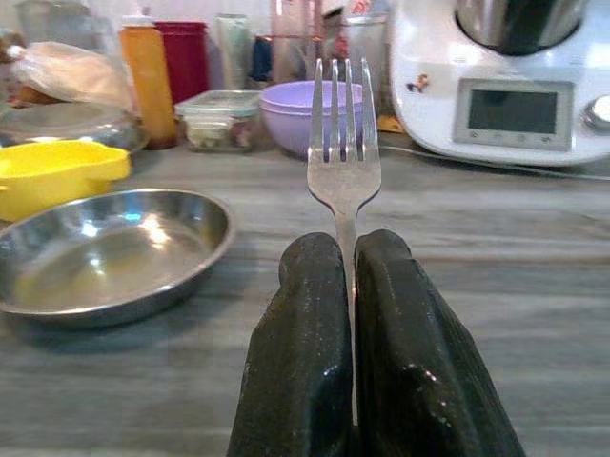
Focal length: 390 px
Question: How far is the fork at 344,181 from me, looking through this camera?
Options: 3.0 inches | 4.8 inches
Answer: 4.8 inches

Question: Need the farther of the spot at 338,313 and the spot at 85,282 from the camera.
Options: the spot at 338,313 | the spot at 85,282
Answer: the spot at 85,282

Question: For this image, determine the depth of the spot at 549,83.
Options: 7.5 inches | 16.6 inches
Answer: 16.6 inches

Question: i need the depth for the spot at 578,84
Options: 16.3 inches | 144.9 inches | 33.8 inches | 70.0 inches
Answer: 16.3 inches

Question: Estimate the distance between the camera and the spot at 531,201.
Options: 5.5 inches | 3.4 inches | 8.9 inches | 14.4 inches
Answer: 14.4 inches

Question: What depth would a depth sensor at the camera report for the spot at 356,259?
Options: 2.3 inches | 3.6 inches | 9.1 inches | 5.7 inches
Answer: 3.6 inches

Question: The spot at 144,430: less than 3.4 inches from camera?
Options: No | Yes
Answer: No

